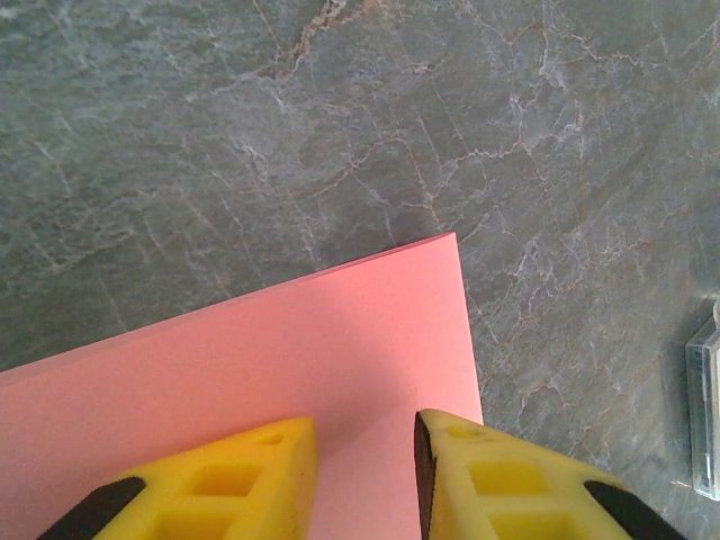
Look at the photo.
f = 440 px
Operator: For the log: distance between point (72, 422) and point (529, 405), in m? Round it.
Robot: Looks like 0.13m.
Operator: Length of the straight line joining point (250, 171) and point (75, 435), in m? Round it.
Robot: Roughly 0.05m in a straight line.
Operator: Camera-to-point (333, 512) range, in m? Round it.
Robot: Somewhere near 0.10m.
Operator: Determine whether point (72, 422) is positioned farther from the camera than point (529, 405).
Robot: no
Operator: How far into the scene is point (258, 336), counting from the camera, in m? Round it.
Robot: Its depth is about 0.09m.
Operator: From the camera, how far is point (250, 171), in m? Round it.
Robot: Roughly 0.08m from the viewpoint.
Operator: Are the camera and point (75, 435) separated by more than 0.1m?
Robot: no
